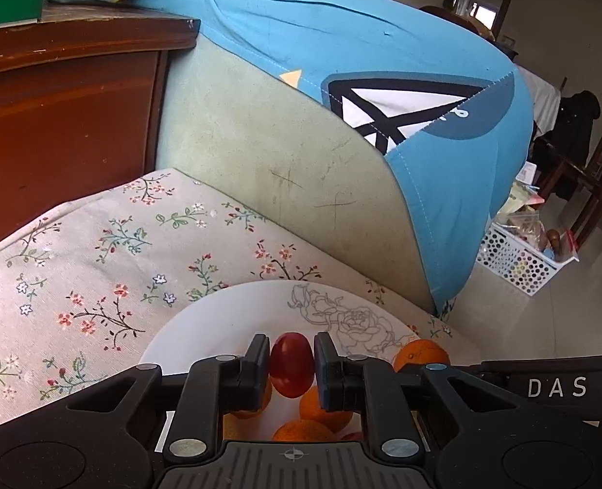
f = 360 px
**Looking from the camera, how much further away is the point at (524, 6) than the point at (576, 316) in cm?**
Roughly 190 cm farther from the camera.

**What's the depth of the point at (495, 249) in this frame in cm?**
Maybe 105 cm.

**does the point at (80, 108) sit further than 14 cm away from the lens**
Yes.

**So which is further, the point at (305, 199) or the point at (544, 245)?**
Probably the point at (544, 245).

**Please report the distance between the lens and the point at (173, 97). Measure in cm.**
Looks like 32 cm.

**How much is the distance from the point at (544, 245) to the point at (495, 249) in cm?**
The distance is about 18 cm.

**dist the point at (80, 108) to the point at (576, 316) in cm?**
Straight line: 157 cm.

**How far do you reckon the point at (524, 6) is from the point at (305, 199) in cm?**
About 472 cm apart.

